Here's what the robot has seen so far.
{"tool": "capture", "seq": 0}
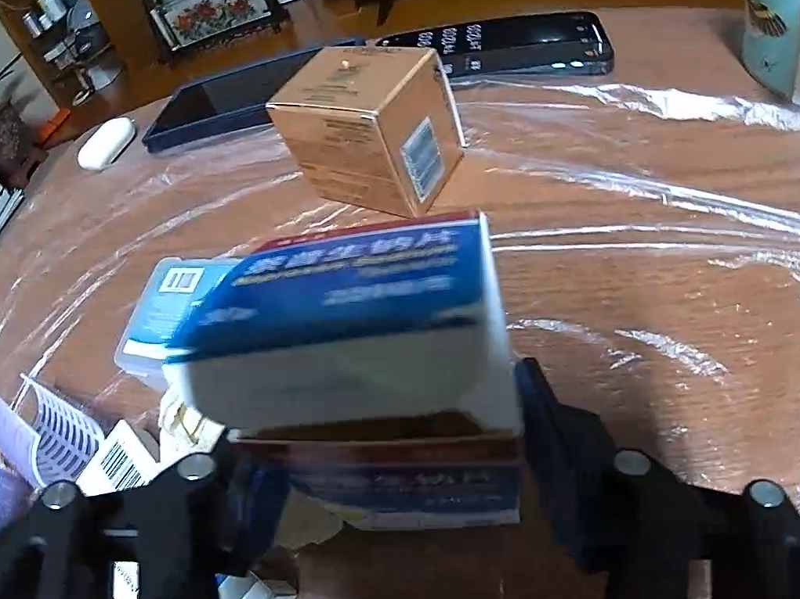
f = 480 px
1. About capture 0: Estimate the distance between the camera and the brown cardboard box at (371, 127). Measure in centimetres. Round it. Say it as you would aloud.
Sixteen centimetres
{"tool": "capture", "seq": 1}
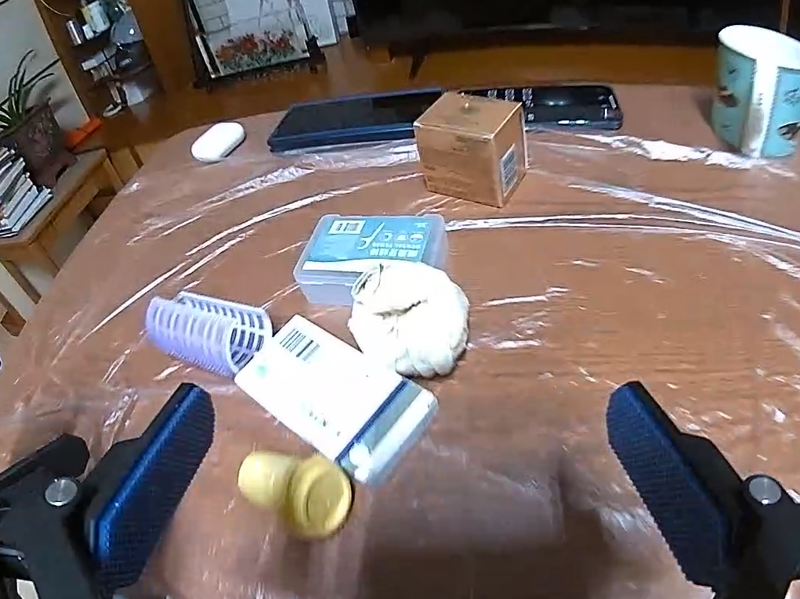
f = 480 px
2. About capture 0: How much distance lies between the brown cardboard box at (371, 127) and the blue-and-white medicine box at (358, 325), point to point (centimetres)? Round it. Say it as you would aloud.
Ten centimetres
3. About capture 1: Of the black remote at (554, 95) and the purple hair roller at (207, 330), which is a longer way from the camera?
The black remote
